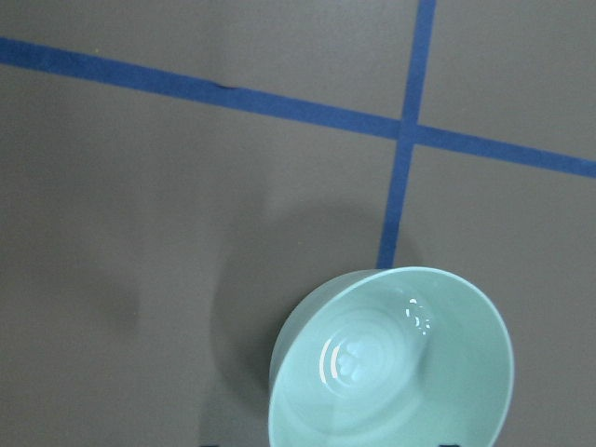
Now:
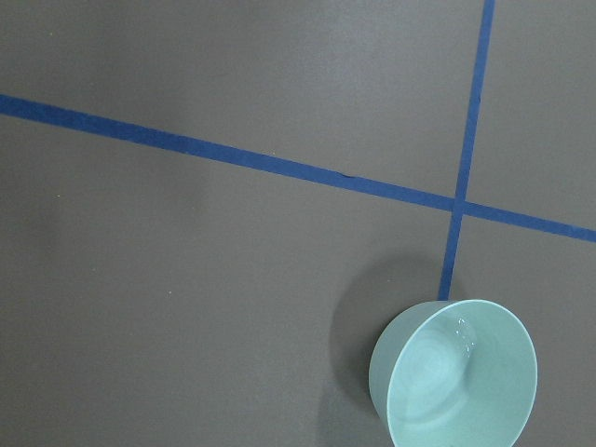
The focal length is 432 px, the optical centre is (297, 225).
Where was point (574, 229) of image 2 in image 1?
[583, 165]
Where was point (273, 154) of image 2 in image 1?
[94, 52]
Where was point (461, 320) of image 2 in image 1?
[411, 296]
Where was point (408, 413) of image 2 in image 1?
[334, 423]
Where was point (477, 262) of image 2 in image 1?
[437, 213]
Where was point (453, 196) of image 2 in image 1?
[398, 117]
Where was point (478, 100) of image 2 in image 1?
out of view
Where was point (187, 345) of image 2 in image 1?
out of view
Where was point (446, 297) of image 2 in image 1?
[389, 264]
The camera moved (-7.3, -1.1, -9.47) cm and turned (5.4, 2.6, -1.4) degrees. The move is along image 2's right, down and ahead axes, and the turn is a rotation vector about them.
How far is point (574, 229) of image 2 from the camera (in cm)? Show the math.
In image 1: (583, 165)
Lens distortion: small
Corrected for the turn = (583, 165) rotated by (-5.4, -2.6, 1.4) degrees = (554, 214)
Disparity in x = 554 - 574 = -20 px
Pixels from centre = 554 - 297 = 257 px
Depth = (focal length * move right - pixels from centre * move ahead) / disparity = (432 * (-7.3) - 257 * (-9.47)) / (-20) = (-3153.6 - (-2433.79)) / (-20) = -719.81 / (-20) = 36.0 cm
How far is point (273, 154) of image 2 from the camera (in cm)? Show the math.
In image 1: (94, 52)
Lens distortion: small
Corrected for the turn = (94, 52) rotated by (-5.4, -2.6, 1.4) degrees = (81, 89)
Disparity in x = 81 - 273 = -192 px
Pixels from centre = 81 - 297 = -216 px
Depth = (focal length * move right - pixels from centre * move ahead) / disparity = (432 * (-7.3) - (-216) * (-9.47)) / (-192) = (-3153.6 - 2045.52) / (-192) = -5199.12 / (-192) = 27.1 cm
